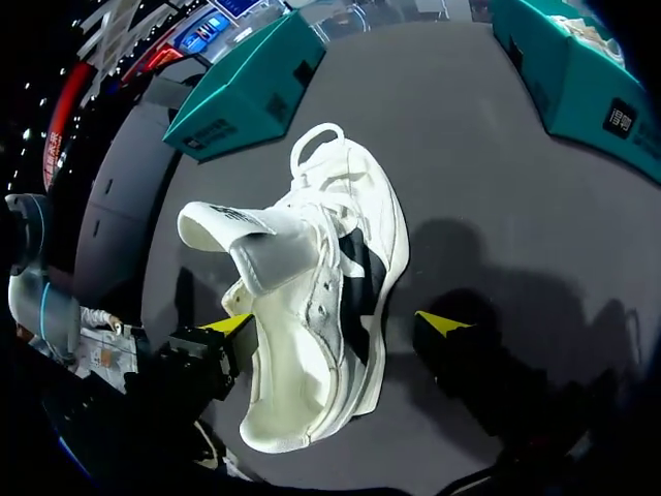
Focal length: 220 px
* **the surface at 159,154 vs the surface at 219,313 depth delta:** 135.8 centimetres
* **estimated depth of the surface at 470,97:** 20.0 centimetres
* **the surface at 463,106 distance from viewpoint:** 20.4 centimetres
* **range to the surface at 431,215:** 19.9 centimetres
